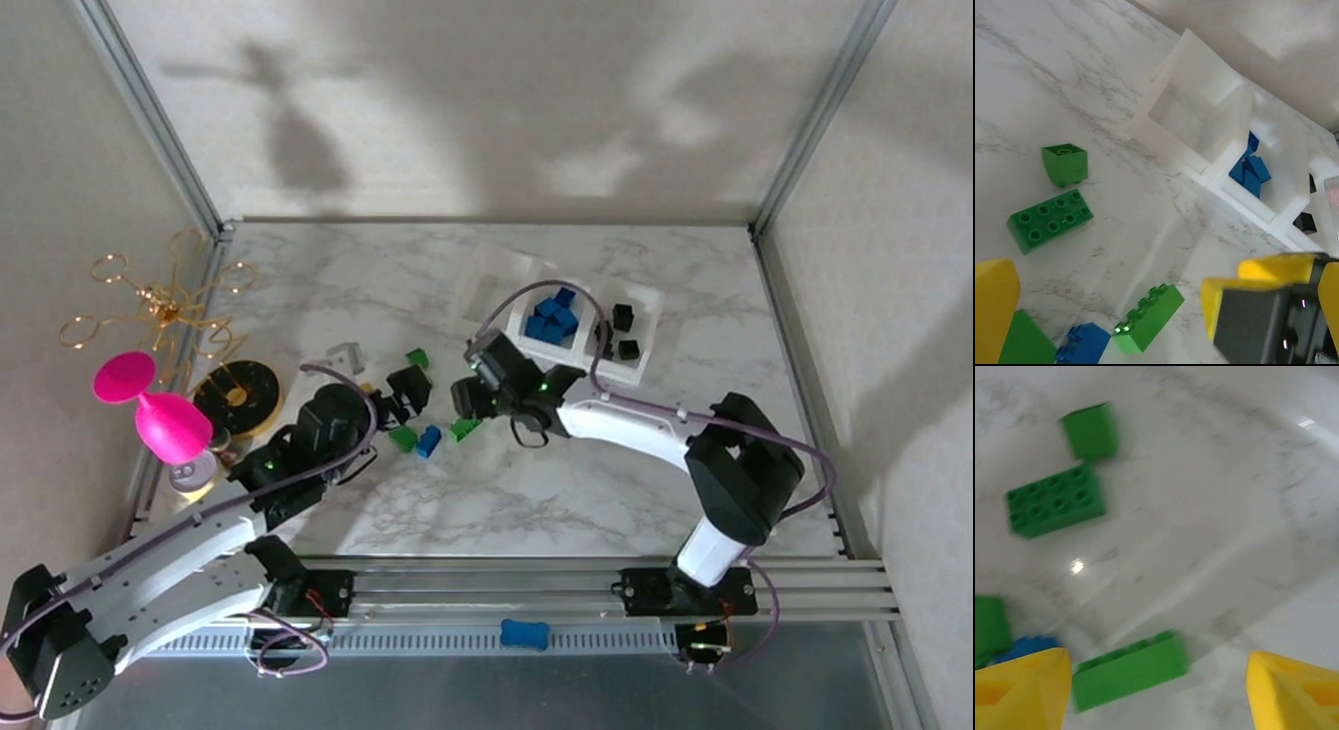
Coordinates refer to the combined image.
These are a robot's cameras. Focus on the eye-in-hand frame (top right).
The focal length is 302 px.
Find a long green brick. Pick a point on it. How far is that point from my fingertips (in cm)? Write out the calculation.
Where the fingertips would meet: at (1168, 276), depth ≈ 9.5 cm
Long green brick: at (1148, 316), depth ≈ 25.2 cm
Ahead = object depth − fingertip depth = 25.2 − 9.5 = 15.7 cm
Right of the fingertips ≈ -1.6 cm
Down from the fingertips ≈ 8.3 cm
Straight-line distance = √(ahead² + right² + down²) = √(15.7² + (-1.6)² + 8.3²) = 17.8 cm
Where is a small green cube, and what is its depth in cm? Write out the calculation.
Pixel: (1065, 163)
Edge pixels: (1045, 168), (1087, 162)
Size in pixels = √((1087 − 1045)² + (168 − 162)²) = 42 px
Physical size ≈ 4.0 cm
Distance = focal length × physical size / size in pixels = 302 × 4.0 / 42 = 28.8 cm
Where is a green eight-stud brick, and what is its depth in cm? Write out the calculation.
Pixel: (1049, 220)
Edge pixels: (1014, 237), (1084, 199)
Size in pixels = √((1084 − 1014)² + (237 − 199)²) = 80 px
Physical size ≈ 6.6 cm
Distance = focal length × physical size / size in pixels = 302 × 6.6 / 80 = 24.9 cm
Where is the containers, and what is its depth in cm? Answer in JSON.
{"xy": [1221, 81], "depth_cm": 44.6}
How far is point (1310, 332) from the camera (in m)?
0.151
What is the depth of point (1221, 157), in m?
0.361
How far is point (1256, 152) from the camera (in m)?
0.515
